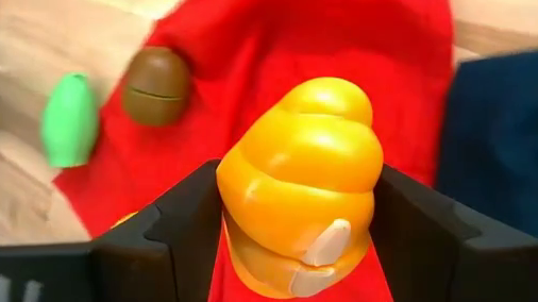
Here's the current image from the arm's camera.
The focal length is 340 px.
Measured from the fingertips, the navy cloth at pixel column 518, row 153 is 5.5in away.
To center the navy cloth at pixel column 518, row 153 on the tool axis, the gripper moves 4.8in right and 1.0in down.
